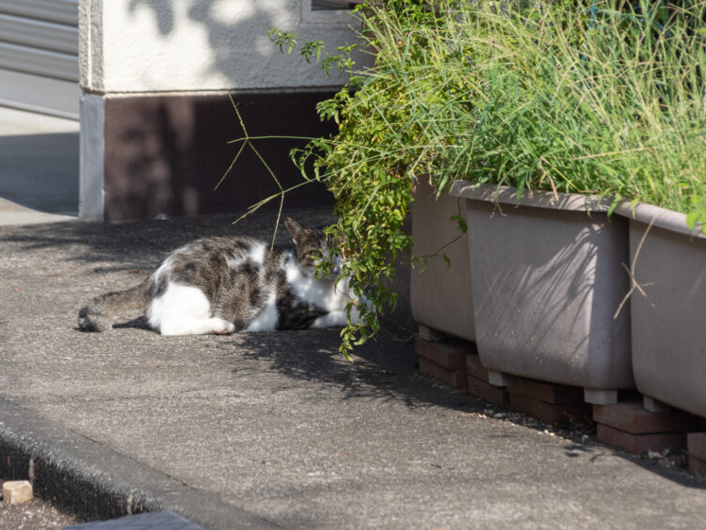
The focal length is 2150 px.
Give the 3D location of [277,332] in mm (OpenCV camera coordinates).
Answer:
(-371, 332, 10555)

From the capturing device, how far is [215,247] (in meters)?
10.9

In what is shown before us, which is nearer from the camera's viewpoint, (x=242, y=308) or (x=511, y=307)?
(x=511, y=307)

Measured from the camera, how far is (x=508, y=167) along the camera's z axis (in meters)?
7.24

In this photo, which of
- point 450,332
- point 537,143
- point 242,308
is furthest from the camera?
point 242,308

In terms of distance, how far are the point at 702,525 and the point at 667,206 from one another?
1169 millimetres

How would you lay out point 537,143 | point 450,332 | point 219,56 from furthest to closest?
point 219,56, point 450,332, point 537,143

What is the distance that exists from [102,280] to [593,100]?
18.7 feet

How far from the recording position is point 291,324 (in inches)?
419

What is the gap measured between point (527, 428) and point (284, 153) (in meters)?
8.98

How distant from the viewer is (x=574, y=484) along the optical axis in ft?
21.0

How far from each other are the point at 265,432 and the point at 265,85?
8828 mm

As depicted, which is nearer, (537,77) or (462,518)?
(462,518)

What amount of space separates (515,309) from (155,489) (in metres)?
1.49

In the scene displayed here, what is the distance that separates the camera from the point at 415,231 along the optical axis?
864 centimetres

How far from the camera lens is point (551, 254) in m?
6.91

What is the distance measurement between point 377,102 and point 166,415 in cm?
142

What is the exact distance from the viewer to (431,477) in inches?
258

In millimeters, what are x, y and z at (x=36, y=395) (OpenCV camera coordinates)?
(-1218, 500, 8275)

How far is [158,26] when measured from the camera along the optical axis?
1520 cm

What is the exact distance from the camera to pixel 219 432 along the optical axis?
7451 mm

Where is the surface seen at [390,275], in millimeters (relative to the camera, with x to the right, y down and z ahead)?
(144, 41, 8171)

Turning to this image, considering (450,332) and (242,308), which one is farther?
(242,308)
